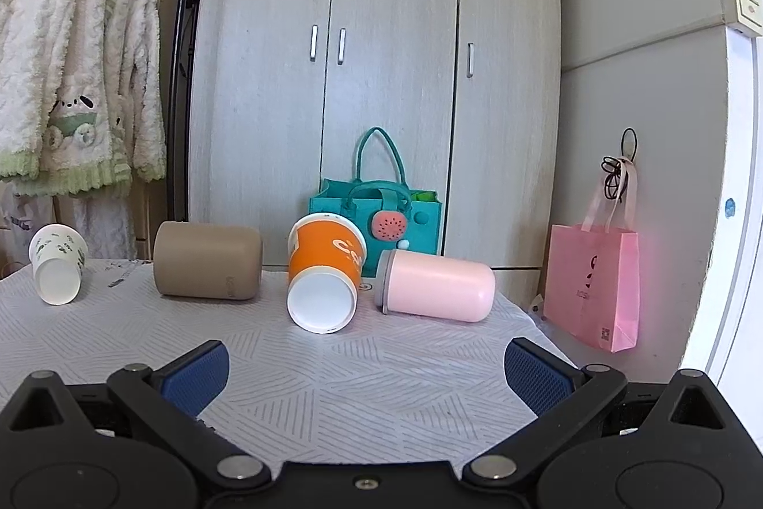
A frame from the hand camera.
> How wide is the pink tumbler from the gripper's point of view?
(A) 9.4 centimeters (B) 6.0 centimeters
(B) 6.0 centimeters
> What's the real length of the pink tumbler, longest dimension?
(A) 11.6 centimeters (B) 8.2 centimeters
(A) 11.6 centimeters
> Give the depth of the pink bag relative to the camera.
(A) 151.8 centimeters (B) 91.4 centimeters (C) 55.0 centimeters
(B) 91.4 centimeters
> How much distance separates the camera from the pink tumbler?
(A) 20.2 centimeters (B) 40.8 centimeters
(B) 40.8 centimeters
> Camera-to-orange paper cup at (326, 246) range?
(A) 41.0 centimeters (B) 21.4 centimeters (C) 11.2 centimeters (D) 78.5 centimeters
(A) 41.0 centimeters
